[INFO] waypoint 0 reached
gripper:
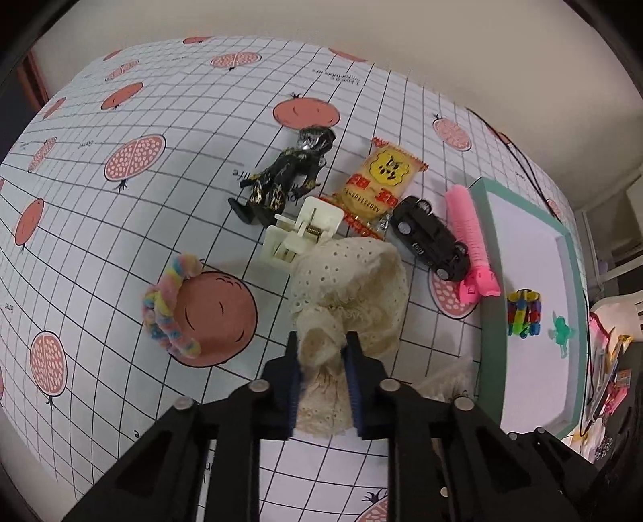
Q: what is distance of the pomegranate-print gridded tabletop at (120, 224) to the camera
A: The camera is 151 mm from the pomegranate-print gridded tabletop at (120, 224).
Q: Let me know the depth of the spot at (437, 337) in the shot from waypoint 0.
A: 172 mm or so.
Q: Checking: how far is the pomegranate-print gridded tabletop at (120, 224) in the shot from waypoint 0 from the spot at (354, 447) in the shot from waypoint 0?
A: Just about 246 mm.
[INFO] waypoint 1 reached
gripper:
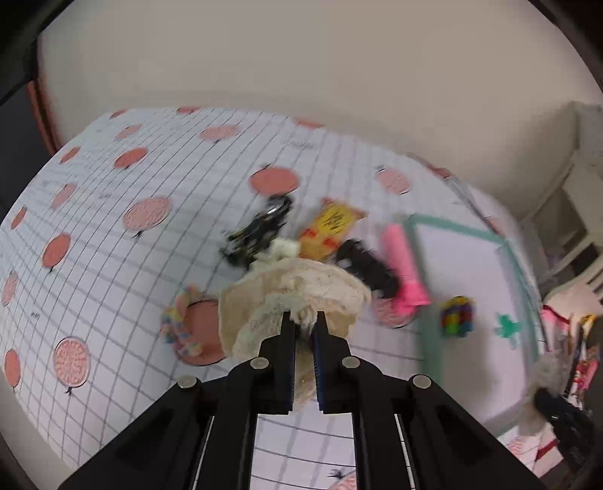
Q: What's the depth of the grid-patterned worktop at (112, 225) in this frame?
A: About 239 mm.
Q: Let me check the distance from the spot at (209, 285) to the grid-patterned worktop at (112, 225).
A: 181 mm
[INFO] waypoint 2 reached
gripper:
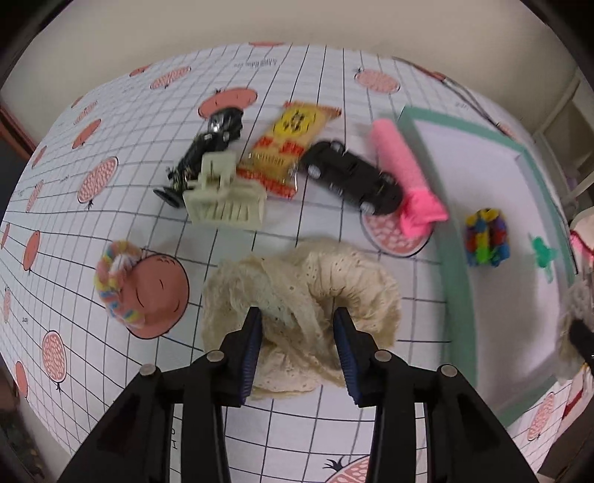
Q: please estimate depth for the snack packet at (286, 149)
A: 150 mm.
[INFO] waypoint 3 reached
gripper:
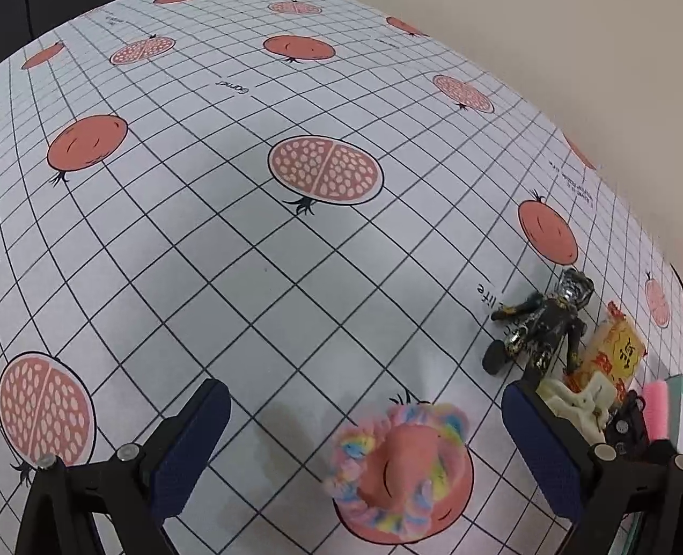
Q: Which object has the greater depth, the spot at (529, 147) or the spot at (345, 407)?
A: My answer is the spot at (529, 147).
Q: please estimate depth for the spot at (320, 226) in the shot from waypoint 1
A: Roughly 243 mm.
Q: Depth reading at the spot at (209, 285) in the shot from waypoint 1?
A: Approximately 220 mm.
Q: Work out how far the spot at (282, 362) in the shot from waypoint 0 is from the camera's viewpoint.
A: 93 mm from the camera.
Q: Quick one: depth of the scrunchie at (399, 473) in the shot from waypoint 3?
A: Roughly 128 mm from the viewpoint.
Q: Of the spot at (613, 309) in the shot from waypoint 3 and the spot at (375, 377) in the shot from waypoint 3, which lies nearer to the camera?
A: Looks like the spot at (375, 377) in the shot from waypoint 3.
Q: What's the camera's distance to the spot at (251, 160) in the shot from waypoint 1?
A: It's about 331 mm away.
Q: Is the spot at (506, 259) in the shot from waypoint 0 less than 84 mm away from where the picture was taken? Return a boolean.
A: False
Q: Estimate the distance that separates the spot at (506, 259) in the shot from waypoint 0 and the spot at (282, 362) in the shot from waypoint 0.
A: Around 247 mm, point to point.
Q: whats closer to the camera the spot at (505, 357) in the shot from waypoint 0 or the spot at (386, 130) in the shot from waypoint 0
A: I'd say the spot at (505, 357) in the shot from waypoint 0.
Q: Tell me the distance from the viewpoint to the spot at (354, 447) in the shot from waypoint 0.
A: I'd say 139 mm.
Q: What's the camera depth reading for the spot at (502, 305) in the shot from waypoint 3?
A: About 182 mm from the camera.
